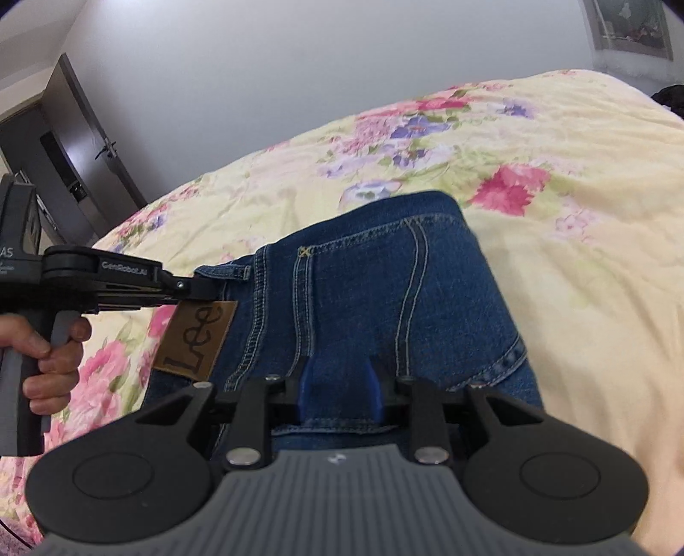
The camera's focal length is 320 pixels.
* **shallower of the floral bedspread seen at (577, 180) and the dark door seen at (81, 158):** The floral bedspread.
* **the surface at (268, 335) depth:** 0.186 m.
* **the surface at (328, 431) distance from lens:** 0.135 m.
* **farther one between the surface at (166, 92) and the surface at (509, 139):** The surface at (166, 92).
* **distance camera to the surface at (158, 196):** 2.233 m.
